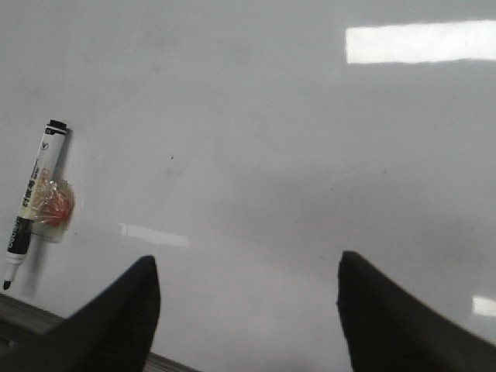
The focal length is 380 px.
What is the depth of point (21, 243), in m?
0.309
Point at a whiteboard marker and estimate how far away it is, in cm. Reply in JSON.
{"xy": [52, 139], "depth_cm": 31.7}
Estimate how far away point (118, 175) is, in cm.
30.7
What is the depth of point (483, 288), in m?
0.214
